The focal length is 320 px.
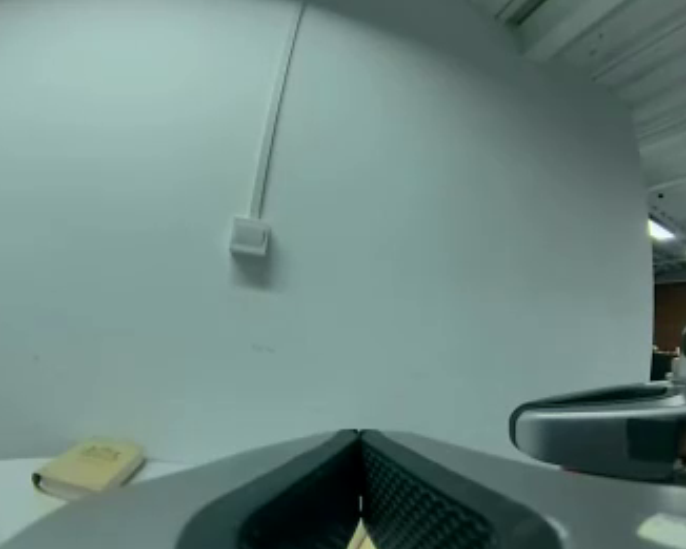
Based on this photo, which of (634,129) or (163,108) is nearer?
(163,108)

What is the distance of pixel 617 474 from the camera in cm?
8.9

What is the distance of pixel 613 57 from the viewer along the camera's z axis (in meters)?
1.193

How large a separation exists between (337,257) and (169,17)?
937 millimetres

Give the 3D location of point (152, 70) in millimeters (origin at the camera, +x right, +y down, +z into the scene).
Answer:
(-554, -589, 756)

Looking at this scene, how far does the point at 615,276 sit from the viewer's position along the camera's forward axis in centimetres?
119.9

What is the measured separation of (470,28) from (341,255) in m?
1.176

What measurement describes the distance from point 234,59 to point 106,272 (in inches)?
27.27

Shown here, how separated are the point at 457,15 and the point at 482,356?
1.393m

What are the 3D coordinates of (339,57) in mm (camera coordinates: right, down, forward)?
(-17, -699, 910)

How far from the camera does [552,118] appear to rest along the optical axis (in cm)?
117.8

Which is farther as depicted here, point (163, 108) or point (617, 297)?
point (617, 297)

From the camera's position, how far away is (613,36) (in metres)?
1.072

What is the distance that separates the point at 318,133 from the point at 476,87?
0.690 meters

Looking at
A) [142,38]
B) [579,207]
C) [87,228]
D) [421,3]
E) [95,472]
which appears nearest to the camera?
[95,472]

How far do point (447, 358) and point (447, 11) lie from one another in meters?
1.393

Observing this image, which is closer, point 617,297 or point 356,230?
point 356,230

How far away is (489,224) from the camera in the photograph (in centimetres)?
99.7

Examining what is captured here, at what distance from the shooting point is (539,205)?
42.62 inches

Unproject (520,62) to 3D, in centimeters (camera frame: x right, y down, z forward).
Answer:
(79.8, -98.4, 117.0)

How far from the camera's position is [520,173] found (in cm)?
107.0

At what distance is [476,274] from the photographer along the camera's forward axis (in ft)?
3.156

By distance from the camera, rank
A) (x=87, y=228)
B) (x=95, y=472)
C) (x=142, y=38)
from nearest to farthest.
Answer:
1. (x=95, y=472)
2. (x=87, y=228)
3. (x=142, y=38)
